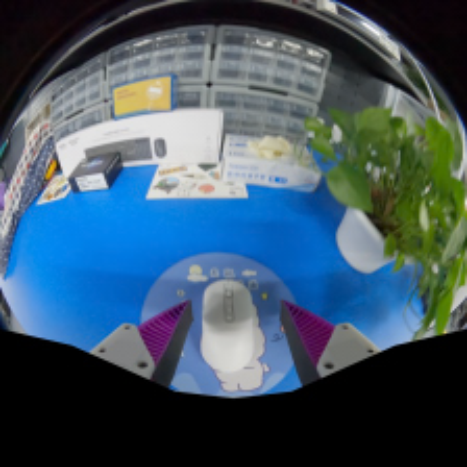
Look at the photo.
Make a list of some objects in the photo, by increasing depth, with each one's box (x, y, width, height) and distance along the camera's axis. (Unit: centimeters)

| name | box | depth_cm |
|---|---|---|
| white computer mouse | [200, 279, 56, 94] | 18.9 |
| yellow box | [113, 75, 64, 44] | 26.7 |
| small black box | [69, 152, 54, 40] | 31.0 |
| white keyboard box | [56, 108, 167, 69] | 36.3 |
| sticker sheet | [146, 165, 102, 35] | 37.6 |

